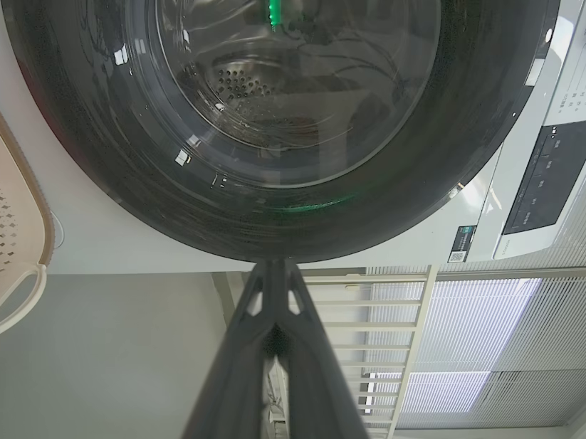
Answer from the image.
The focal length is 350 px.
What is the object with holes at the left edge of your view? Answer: It is part of a beige plastic basket with a handle.
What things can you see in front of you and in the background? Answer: Front-loading washing machine, plastic basket, pale railing, wall, ribbed translucent panels, gripper
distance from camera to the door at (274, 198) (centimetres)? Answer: 40.8
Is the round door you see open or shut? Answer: Shut
